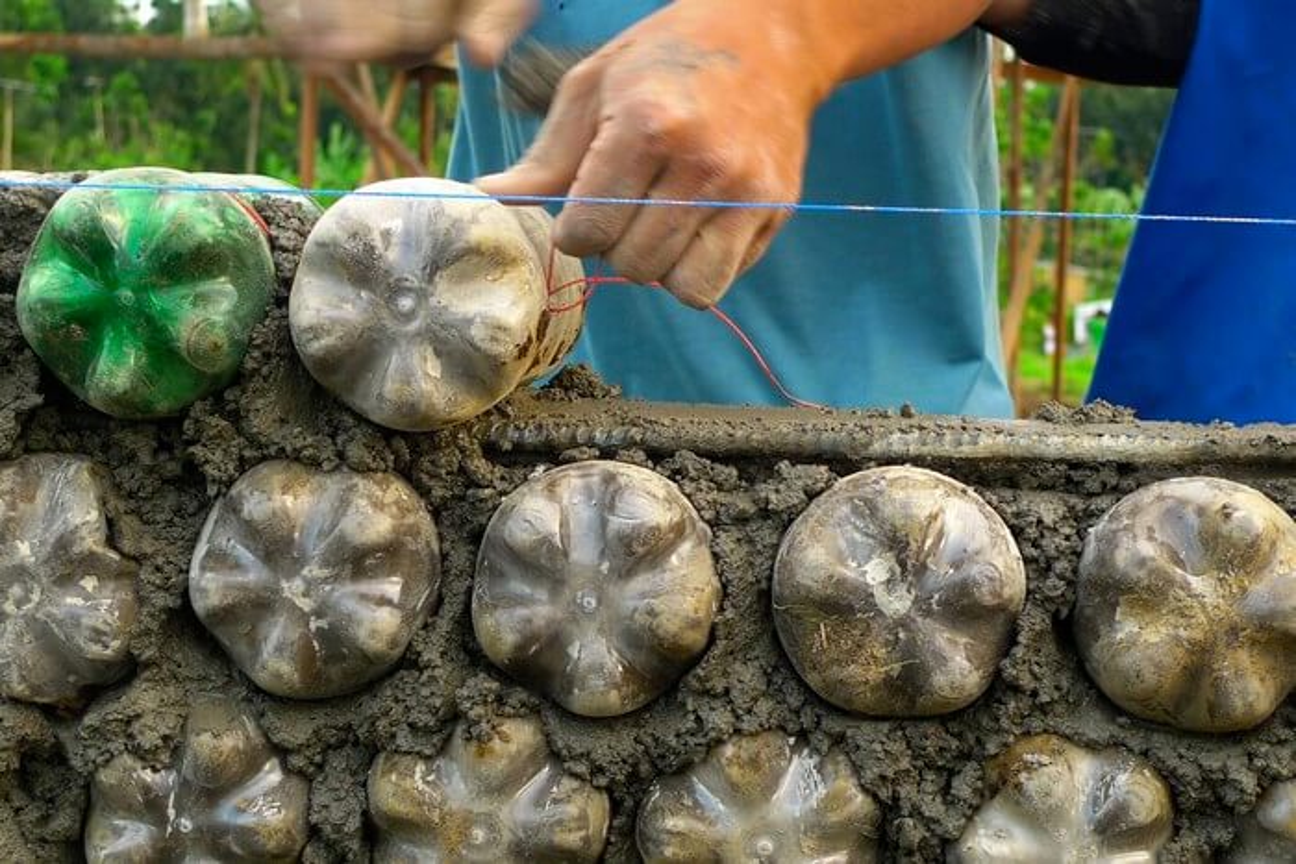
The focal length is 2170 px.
Question: Could you estimate how far the green plastic bottle @ [145, 291] is from the camera? Round it. Tell me briefly.
Answer: Maybe 79 cm.

Question: How much is the distance from the green plastic bottle @ [145, 291] to the spot at pixel [728, 385]? Round it. Tell me briefly.
Answer: Straight line: 39 cm.

Question: Tell me the distance from the viewpoint to the spot at pixel [728, 385]. Round it. Tell me briefly.
Answer: It's roughly 110 cm from the lens.

Question: camera-to-spot at pixel [930, 124] minus camera-to-spot at pixel [410, 528]? Round it. Tell me briefly.
Answer: I'd say 25 cm.

Question: What's the distance from my viewpoint to the spot at pixel [39, 513]? Round it. Tell me briefly.
Answer: 81 cm, roughly.

